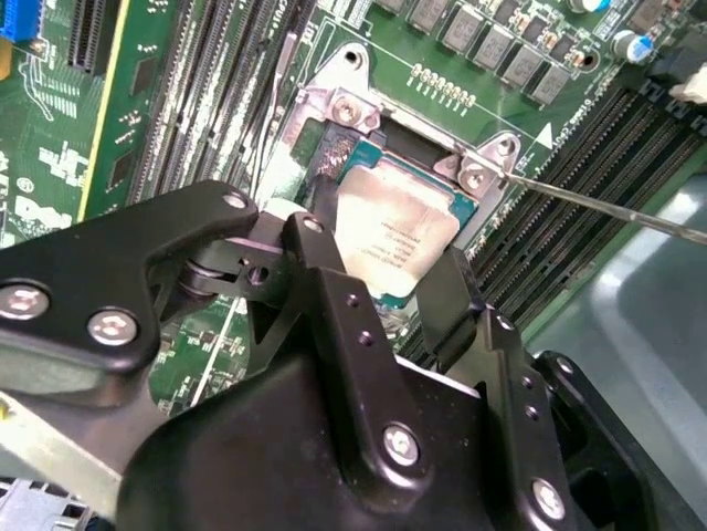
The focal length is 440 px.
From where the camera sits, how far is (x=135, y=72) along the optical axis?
0.110 m

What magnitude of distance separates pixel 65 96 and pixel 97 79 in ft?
0.041

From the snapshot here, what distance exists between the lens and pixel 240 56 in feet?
0.414

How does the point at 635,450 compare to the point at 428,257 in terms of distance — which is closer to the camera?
the point at 635,450

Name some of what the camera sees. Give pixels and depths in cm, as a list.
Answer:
- cpu [398,227]: 14.6 cm

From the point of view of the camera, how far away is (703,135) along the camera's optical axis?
0.408 ft

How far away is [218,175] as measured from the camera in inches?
5.74

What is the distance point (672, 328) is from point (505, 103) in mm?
90

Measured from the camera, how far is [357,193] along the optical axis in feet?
0.459

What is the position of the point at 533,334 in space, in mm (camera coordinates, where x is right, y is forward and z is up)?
(76, 183, -30)

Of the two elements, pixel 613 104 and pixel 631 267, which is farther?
pixel 631 267

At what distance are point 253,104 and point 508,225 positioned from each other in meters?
0.095

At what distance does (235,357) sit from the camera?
0.642 feet

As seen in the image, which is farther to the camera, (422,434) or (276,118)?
(276,118)

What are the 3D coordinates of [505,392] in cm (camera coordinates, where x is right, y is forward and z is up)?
(3.0, 8.6, -2.5)

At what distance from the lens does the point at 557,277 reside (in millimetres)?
167

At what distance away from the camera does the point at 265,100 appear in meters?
0.133

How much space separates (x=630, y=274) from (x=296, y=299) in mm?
134
